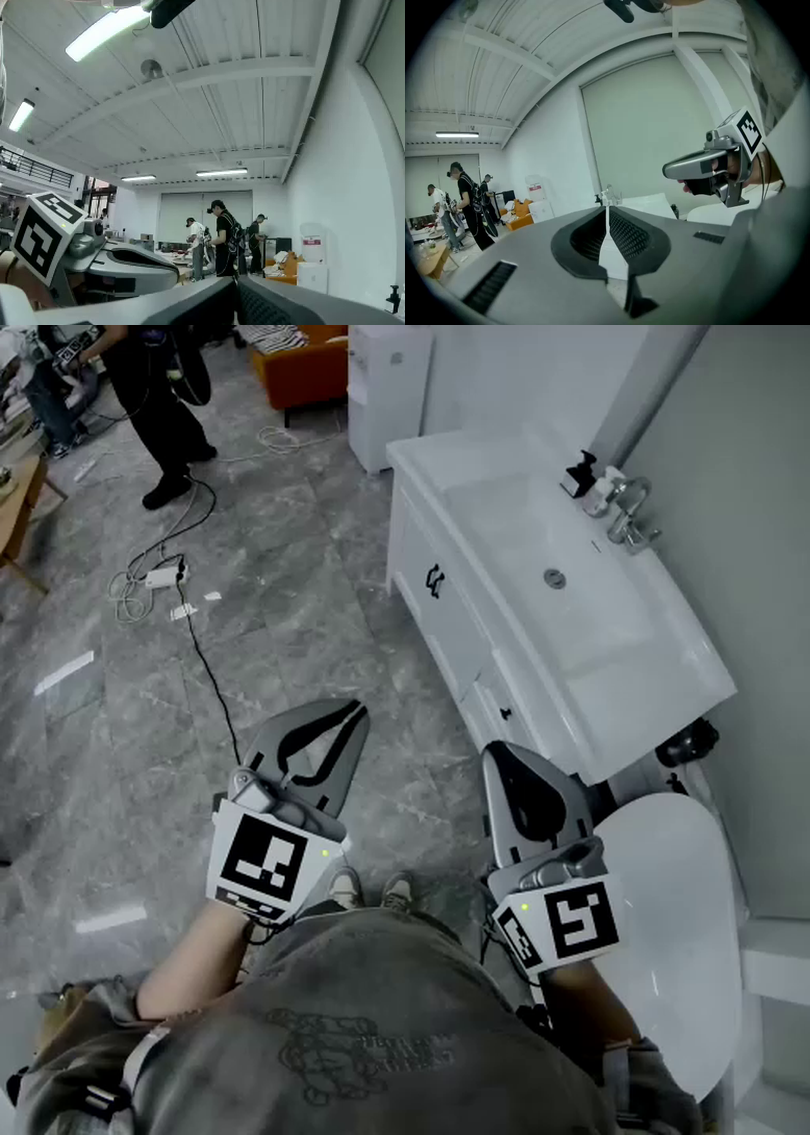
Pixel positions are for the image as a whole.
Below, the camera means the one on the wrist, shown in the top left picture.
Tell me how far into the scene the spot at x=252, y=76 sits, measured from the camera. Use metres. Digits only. 1.516
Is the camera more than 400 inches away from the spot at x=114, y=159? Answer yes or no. no
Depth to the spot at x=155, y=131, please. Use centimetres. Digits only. 294.8
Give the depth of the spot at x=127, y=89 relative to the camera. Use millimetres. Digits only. 2041
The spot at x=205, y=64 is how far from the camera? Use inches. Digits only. 67.8
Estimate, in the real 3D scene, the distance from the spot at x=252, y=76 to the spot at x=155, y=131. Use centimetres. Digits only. 197.3
